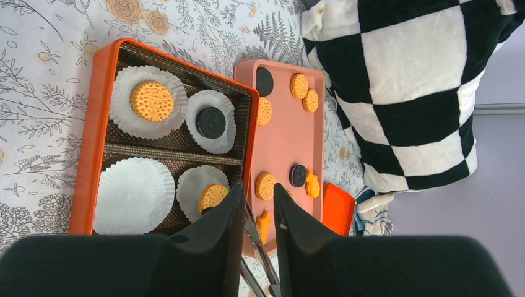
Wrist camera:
[request] To lose sight of the golden cookie at pixel (151, 99) as quickly as possible by panning, which way should the camera go, right or left?
[reply] right
[request] Pushing the orange box at pixel (110, 145) rightward: does that bring it nearer the image centre?
[reply] yes
